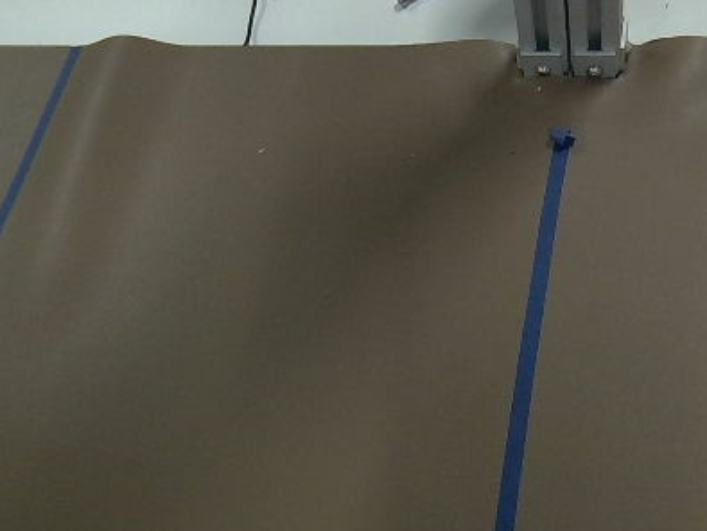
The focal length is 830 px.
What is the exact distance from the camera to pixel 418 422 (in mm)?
461

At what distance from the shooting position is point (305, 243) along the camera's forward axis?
541 millimetres

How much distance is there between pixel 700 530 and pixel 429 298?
0.196 m

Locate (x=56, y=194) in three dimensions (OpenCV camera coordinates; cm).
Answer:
(-21.6, -5.1, 62.3)

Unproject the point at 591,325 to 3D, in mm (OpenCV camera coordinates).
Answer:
(134, 34, 460)

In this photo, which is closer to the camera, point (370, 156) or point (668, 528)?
point (668, 528)

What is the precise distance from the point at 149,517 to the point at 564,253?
0.941ft

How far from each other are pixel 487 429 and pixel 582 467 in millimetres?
55

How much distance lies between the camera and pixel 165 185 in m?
0.598

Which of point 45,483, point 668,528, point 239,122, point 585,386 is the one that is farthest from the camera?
point 239,122

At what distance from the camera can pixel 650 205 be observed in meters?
0.484

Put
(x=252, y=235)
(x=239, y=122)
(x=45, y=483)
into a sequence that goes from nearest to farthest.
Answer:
(x=45, y=483) < (x=252, y=235) < (x=239, y=122)

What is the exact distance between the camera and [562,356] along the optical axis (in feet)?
1.496

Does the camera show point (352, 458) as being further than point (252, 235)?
No

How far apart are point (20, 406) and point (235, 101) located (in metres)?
0.257

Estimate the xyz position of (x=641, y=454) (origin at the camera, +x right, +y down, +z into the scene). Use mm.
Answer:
(149, 98, 419)

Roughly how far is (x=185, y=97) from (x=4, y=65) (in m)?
0.183

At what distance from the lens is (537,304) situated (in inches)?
18.71

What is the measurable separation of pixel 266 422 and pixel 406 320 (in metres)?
0.102

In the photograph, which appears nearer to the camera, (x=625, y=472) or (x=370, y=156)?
(x=625, y=472)

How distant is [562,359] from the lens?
0.455 metres

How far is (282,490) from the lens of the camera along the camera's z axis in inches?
18.33

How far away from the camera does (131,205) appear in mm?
598
